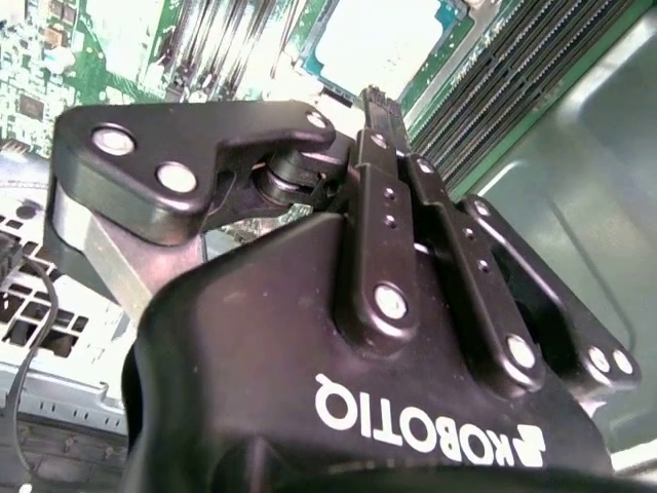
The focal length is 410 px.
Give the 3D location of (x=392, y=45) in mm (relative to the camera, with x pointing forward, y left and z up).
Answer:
(170, -27, 83)

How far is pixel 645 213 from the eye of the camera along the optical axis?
13.8cm

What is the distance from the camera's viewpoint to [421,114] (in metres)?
0.197

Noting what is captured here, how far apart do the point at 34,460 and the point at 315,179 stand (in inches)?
10.50

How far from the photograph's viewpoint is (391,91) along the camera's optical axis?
0.601 ft

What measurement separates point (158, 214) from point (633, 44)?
0.206 metres

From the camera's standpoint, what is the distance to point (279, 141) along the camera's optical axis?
0.095 meters

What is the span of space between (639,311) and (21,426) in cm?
32.7

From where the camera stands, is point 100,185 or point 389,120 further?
point 389,120

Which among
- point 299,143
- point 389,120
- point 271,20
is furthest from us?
point 271,20

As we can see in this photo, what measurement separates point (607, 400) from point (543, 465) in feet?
0.104

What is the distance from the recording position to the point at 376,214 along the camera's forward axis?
0.081 meters

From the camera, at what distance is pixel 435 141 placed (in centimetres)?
20.6

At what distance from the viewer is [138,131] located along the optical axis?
0.237 ft

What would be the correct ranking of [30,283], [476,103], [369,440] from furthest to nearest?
1. [30,283]
2. [476,103]
3. [369,440]

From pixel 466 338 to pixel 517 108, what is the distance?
16.0 cm

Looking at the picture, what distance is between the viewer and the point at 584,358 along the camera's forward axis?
0.261 feet

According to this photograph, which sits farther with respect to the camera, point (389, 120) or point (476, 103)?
point (476, 103)

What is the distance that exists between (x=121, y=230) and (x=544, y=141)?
19.2 cm

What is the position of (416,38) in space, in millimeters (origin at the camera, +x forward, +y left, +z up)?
(168, -37, 86)

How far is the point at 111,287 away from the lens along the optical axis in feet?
0.238

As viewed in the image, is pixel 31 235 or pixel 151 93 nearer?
pixel 151 93

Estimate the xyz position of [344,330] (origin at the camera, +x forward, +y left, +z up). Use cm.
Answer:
(6.2, -0.2, -1.3)
